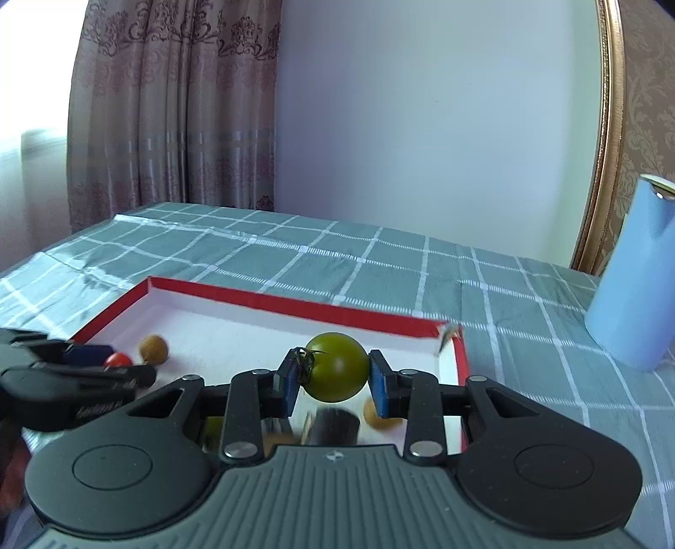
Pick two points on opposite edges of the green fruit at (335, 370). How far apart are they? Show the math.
Actual size ≈ 3.0 cm
Opposite edges: (335, 332), (335, 402)
Size in the image = 402 - 332 = 70 px
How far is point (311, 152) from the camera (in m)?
1.198
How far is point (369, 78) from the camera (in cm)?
95.9
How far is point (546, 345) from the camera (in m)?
0.296
